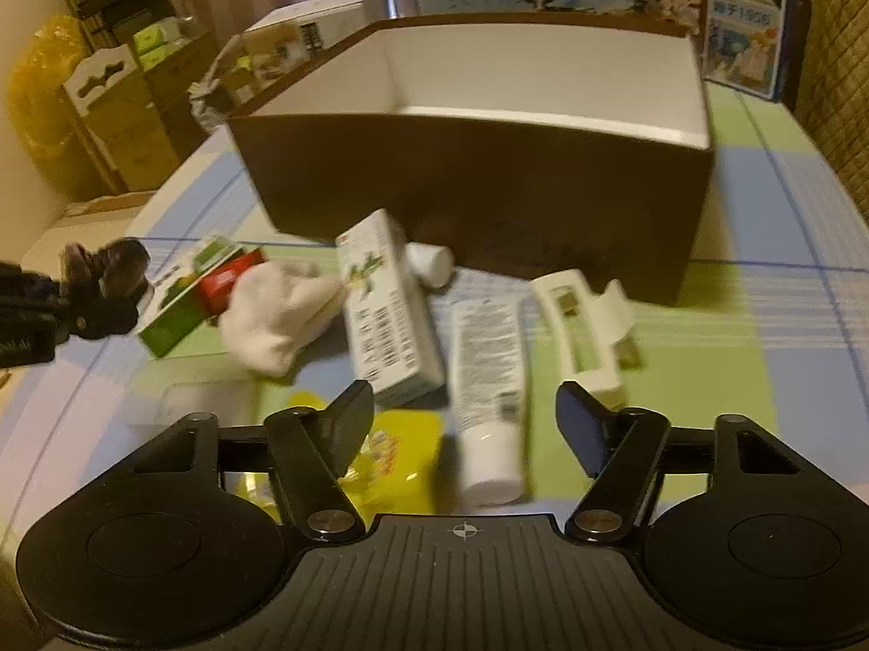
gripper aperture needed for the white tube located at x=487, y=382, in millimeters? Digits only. 38
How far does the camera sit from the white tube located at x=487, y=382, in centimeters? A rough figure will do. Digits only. 24
